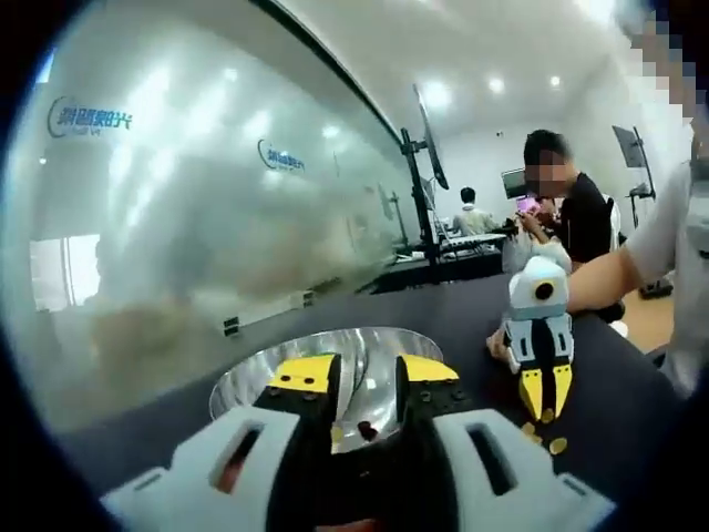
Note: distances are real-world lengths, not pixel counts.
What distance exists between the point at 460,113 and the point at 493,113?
1.898 feet

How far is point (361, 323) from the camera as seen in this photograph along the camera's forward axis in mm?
569

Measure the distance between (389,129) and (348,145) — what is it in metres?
1.47

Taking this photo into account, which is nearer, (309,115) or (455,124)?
(309,115)

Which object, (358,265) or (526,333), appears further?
(358,265)

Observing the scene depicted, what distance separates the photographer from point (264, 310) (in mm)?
639

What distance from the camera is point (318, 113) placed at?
3.407 feet

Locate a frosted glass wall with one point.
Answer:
(201, 200)

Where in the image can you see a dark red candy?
[368,429]

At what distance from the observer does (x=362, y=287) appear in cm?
126.0

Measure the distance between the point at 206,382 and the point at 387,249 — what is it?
149.3 cm

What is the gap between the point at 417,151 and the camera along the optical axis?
1022 millimetres

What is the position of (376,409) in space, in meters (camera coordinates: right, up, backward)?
(0.015, -0.154, -0.203)

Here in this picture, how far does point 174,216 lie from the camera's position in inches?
15.53

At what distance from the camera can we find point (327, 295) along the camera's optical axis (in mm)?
967

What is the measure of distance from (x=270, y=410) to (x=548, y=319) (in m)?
0.29

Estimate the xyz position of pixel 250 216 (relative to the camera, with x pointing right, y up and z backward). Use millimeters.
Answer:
(-324, 122, -625)

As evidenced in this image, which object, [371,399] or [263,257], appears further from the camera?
[263,257]

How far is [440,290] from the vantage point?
0.71 metres

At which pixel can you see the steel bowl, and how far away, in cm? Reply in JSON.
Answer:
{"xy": [255, 384], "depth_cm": 19.7}
